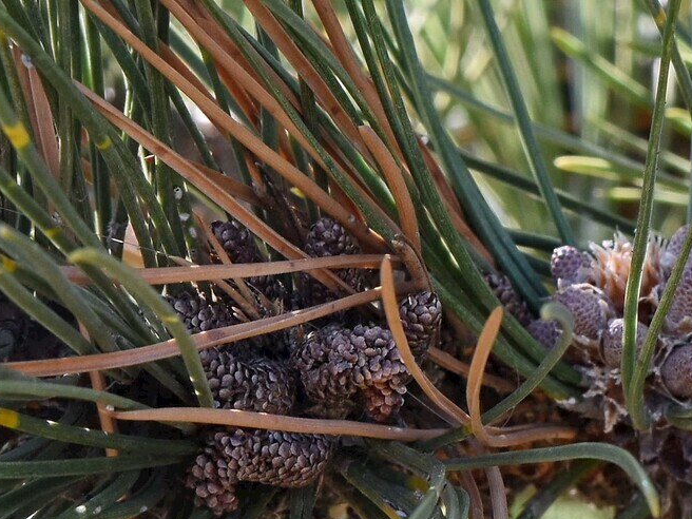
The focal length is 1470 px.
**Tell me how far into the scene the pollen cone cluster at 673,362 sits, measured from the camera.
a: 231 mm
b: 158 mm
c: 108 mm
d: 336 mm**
a

